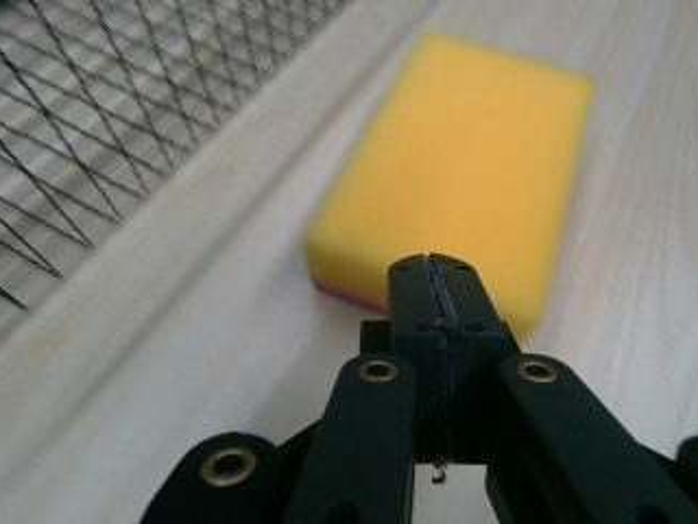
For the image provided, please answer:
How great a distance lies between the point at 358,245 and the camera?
140 millimetres

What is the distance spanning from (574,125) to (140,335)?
0.533 feet

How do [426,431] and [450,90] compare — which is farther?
[450,90]

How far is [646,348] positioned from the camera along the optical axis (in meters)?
0.15

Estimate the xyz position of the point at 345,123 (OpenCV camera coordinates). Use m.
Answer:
(-0.001, -0.058, 0.199)

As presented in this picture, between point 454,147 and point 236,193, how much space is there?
82 millimetres

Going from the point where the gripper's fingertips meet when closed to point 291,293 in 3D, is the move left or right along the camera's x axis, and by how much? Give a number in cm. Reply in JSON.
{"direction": "left", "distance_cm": 3.8}

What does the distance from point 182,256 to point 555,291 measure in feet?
0.43

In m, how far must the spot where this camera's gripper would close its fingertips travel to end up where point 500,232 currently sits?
0.04

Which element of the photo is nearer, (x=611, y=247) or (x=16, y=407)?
(x=16, y=407)

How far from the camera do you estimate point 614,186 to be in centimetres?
18.2

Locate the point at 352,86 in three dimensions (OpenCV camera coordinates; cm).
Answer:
(0.2, -7.8, 21.1)

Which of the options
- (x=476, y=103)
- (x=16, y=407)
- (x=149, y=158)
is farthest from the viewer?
(x=149, y=158)

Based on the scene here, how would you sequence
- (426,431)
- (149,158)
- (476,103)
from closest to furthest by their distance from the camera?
(426,431) < (476,103) < (149,158)

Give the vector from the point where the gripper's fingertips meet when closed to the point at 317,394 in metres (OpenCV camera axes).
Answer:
(-0.028, 0.032, 0.032)

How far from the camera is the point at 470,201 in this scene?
0.478 ft

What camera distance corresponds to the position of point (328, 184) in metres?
0.18

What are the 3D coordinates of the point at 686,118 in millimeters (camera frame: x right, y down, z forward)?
(152, -65, 201)

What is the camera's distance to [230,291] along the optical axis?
0.532 feet

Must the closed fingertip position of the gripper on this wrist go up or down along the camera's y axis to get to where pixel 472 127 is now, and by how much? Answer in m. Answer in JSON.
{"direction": "up", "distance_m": 0.054}

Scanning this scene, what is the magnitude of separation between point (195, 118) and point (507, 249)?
0.453 feet

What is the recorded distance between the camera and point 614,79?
213 millimetres

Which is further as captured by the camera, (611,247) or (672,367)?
(611,247)

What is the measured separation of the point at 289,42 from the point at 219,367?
0.15 m

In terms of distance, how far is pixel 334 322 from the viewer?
0.513ft

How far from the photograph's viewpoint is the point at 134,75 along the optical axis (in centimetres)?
21.3

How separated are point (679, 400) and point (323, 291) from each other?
119mm
